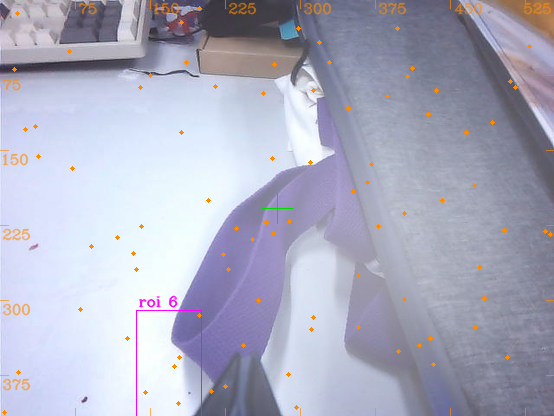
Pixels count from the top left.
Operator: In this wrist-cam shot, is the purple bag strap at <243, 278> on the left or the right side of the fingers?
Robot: left
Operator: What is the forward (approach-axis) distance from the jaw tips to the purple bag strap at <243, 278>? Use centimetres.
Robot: 9.4 cm
